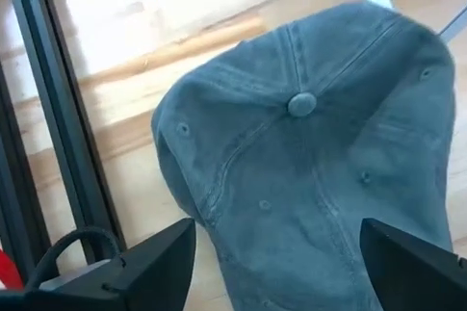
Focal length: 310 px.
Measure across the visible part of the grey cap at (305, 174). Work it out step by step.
Physical size ≈ 15.2 cm
Opposite edges: (164, 176), (445, 173)
Apparent size = √((445 - 164)² + (176 - 173)²) = 281 px
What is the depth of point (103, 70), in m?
0.247
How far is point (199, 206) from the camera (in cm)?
16.0
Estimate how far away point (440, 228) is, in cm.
16.3
